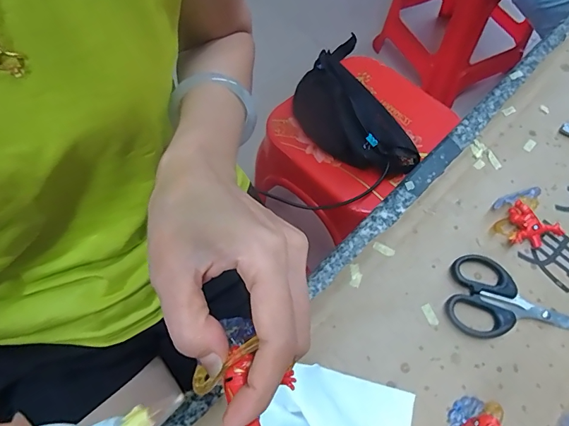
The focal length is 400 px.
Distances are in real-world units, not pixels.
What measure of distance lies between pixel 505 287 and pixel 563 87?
27.0 cm

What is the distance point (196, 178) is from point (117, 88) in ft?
0.252

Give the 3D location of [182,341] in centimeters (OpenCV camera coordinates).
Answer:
(-4.5, 5.7, 18.5)

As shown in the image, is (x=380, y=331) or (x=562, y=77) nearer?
(x=380, y=331)

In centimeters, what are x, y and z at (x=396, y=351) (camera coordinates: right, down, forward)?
(8.6, 10.5, 30.5)

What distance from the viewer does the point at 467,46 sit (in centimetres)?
120.5

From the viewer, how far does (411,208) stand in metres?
0.364

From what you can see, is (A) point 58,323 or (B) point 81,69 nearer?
(B) point 81,69

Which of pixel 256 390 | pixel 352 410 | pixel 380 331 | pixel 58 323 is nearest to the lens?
pixel 256 390

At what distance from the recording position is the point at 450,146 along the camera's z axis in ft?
1.324

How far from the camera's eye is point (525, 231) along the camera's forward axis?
1.105 ft

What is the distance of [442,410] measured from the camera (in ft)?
0.937

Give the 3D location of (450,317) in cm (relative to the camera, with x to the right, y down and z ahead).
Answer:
(13.1, 8.2, 31.4)

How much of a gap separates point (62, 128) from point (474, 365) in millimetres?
321

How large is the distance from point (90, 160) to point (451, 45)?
4.088ft

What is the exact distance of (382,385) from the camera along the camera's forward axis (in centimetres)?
29.3

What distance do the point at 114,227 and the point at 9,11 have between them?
7.45 inches

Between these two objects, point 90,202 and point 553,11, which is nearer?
point 90,202

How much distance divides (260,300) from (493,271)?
0.243 metres

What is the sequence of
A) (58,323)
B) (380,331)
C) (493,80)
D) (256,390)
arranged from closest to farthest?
(256,390), (380,331), (58,323), (493,80)

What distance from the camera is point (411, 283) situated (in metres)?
0.330

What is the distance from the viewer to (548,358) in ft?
0.985

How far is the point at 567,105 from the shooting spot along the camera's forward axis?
418 mm
